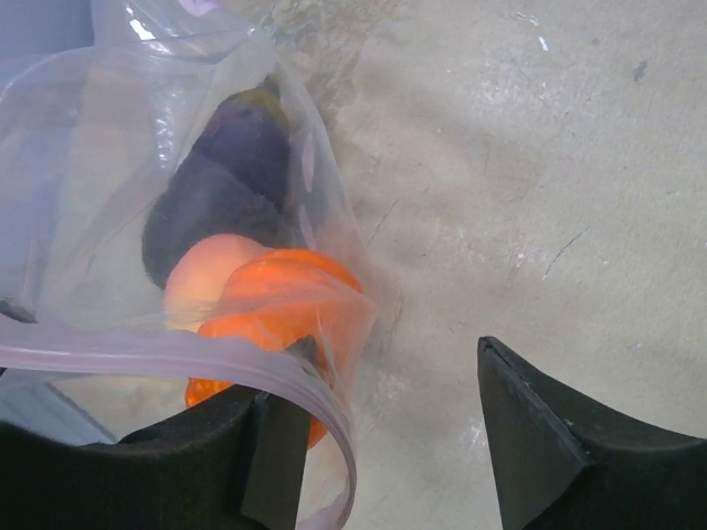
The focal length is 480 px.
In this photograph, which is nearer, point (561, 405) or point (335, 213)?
point (561, 405)

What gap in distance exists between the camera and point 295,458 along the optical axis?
11.9 cm

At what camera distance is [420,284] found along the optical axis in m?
0.287

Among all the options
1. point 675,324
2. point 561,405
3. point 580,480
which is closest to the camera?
point 580,480

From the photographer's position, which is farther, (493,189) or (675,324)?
(493,189)

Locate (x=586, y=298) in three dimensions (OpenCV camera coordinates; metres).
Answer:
(0.120, 0.017, 0.235)

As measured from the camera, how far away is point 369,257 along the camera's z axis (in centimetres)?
30.6

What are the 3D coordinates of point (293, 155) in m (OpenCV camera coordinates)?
(-0.039, -0.073, 0.327)

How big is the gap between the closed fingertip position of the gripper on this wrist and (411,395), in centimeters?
15.1

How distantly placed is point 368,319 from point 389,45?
17.4 cm

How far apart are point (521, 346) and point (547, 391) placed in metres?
0.168

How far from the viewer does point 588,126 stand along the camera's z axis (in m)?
0.238

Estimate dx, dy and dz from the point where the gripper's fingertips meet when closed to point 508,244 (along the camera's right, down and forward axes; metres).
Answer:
(0.072, -0.040, 0.111)

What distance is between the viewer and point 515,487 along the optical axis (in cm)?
9.9

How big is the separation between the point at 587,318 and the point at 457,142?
0.122m

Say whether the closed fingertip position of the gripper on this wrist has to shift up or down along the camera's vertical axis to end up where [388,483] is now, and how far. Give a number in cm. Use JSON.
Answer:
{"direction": "down", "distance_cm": 10.7}

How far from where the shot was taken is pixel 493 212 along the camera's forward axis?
0.264m

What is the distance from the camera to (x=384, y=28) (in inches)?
12.04

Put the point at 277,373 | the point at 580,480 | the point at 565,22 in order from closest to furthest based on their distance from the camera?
the point at 580,480, the point at 277,373, the point at 565,22

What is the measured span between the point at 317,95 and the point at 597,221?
20.1cm

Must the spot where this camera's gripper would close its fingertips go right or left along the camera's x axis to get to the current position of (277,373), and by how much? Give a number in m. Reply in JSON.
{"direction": "left", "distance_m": 0.031}

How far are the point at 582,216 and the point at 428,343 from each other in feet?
0.369

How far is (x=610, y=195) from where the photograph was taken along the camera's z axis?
23.1 centimetres

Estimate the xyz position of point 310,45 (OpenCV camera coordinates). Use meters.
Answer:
(-0.029, -0.152, 0.337)

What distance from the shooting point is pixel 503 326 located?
10.18 inches

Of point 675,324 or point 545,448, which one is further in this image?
point 675,324

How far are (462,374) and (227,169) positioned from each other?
0.188 m
